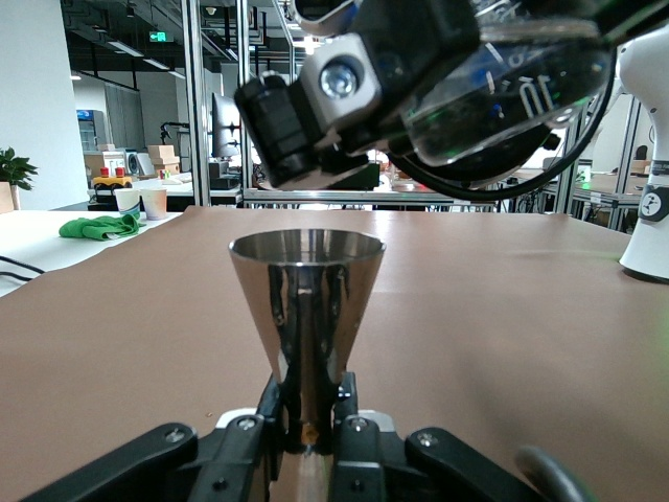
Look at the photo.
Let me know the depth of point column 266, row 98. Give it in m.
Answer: 0.147 m
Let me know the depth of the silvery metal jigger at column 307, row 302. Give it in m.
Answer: 0.103 m
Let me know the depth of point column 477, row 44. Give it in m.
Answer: 0.125 m
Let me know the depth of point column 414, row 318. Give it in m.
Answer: 0.497 m
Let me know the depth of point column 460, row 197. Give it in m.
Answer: 0.218 m
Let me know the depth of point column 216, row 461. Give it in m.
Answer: 0.097 m
